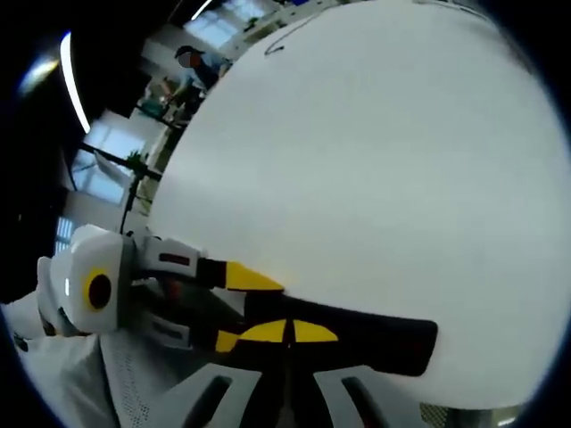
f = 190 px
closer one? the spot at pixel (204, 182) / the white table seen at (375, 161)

the white table seen at (375, 161)

